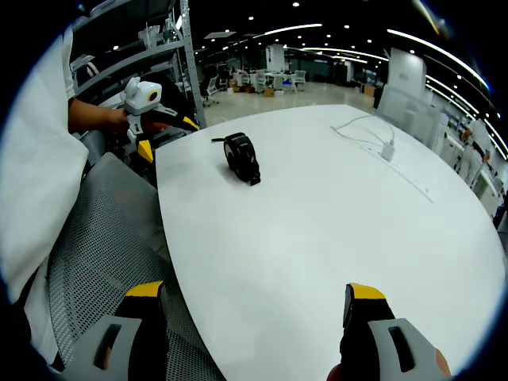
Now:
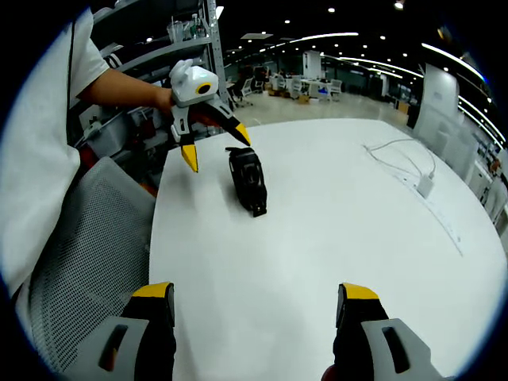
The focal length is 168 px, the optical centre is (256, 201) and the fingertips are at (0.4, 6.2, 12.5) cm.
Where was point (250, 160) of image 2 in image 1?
[244, 141]
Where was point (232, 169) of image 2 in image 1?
[228, 150]
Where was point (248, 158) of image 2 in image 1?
[242, 139]
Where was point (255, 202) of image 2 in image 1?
[250, 174]
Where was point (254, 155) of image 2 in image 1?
[245, 137]
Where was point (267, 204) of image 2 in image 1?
[260, 174]
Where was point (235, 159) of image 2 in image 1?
[231, 142]
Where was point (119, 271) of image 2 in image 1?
[133, 255]
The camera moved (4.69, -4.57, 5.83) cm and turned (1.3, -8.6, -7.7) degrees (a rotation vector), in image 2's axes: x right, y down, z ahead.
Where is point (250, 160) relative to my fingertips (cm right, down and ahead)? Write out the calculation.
Same point in image 1: (244, 141)
Lens distortion: small
With the camera's turn undone = (244, 141) rotated by (-1.3, 8.6, 7.7) degrees = (277, 146)
Shift in x = 277 - 250 = 27 px
Pixels from centre = 277 - 256 = 21 px
Depth = (focal length · move right - pixels from centre · move ahead) / shift = (168 · 4.69 - 21 · 5.83) / 27 = (787.92 - 122.43) / 27 = 665.49 / 27 = 24.6 cm
Right of the camera = (x - centre x) · depth / focal length = (250 - 256) · 24.6 / 168 = -0.9 cm
Down from the camera = (y - centre y) · depth / focal length = (160 - 201) · 24.6 / 168 = -6.0 cm
Offset = (right, down, depth) - fingertips = (-0.9, -6.0, 24.6) - (0.4, 6.2, 12.5) = (-1.3, -12.2, 12.1) cm
Between the fingers? no
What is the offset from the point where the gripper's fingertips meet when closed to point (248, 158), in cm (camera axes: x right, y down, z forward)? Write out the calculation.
Same point in image 1: (242, 139)
Lens distortion: small
With the camera's turn undone = (242, 139) rotated by (-1.3, 8.6, 7.7) degrees = (275, 144)
Shift in x = 275 - 248 = 27 px
Pixels from centre = 275 - 256 = 19 px
Depth = (focal length · move right - pixels from centre · move ahead) / shift = (168 · 4.69 - 19 · 5.83) / 27 = (787.92 - 110.77) / 27 = 677.15 / 27 = 25.1 cm
Right of the camera ≈ -1.1 cm
Down from the camera ≈ -6.6 cm
Offset = (right, down, depth) - fingertips = (-1.1, -6.6, 25.1) - (0.4, 6.2, 12.5) = (-1.5, -12.8, 12.6) cm
Between the fingers? no
